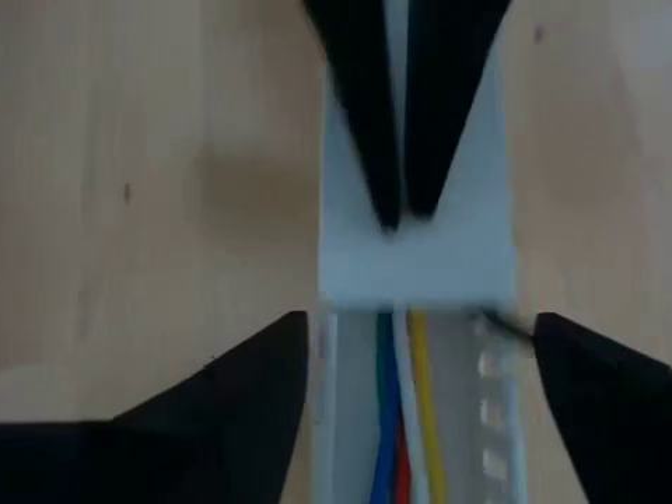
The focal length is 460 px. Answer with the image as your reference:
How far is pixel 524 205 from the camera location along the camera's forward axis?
0.169m

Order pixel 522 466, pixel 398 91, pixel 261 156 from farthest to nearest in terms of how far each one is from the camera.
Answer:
pixel 261 156
pixel 522 466
pixel 398 91

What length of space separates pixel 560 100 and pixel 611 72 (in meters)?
0.027

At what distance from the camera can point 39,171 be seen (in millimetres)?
178

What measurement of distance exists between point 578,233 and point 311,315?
0.344 feet

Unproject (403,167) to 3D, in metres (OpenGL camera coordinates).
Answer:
(0.017, 0.021, -0.113)

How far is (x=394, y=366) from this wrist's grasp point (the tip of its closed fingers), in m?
0.053

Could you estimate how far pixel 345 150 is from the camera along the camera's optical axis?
12.5 cm

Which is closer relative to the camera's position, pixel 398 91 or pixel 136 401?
pixel 398 91

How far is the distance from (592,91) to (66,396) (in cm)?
22.7

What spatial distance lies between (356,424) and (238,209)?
87 mm

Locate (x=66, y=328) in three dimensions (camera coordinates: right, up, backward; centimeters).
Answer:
(-9.2, -2.6, -16.4)

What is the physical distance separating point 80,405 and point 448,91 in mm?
151

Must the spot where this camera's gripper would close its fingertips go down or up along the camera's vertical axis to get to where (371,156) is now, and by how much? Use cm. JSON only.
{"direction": "up", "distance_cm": 4.2}

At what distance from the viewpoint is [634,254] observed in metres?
0.163

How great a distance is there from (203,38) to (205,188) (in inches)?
2.55

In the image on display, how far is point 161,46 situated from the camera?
18.9 cm

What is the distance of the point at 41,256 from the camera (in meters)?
0.171

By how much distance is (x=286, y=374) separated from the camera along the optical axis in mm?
82

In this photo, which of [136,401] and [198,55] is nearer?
[136,401]

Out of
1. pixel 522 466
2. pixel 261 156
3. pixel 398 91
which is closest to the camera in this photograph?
pixel 398 91

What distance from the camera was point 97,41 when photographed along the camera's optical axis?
0.626ft

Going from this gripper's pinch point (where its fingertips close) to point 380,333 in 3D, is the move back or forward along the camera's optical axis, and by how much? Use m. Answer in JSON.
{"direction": "forward", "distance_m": 0.052}

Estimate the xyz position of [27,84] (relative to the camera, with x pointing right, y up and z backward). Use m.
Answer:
(-0.119, 0.065, -0.187)

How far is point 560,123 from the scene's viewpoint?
0.580 ft

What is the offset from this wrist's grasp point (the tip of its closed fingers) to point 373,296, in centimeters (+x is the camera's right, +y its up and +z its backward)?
(-1.0, 0.8, -1.2)

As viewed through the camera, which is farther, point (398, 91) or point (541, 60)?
point (541, 60)
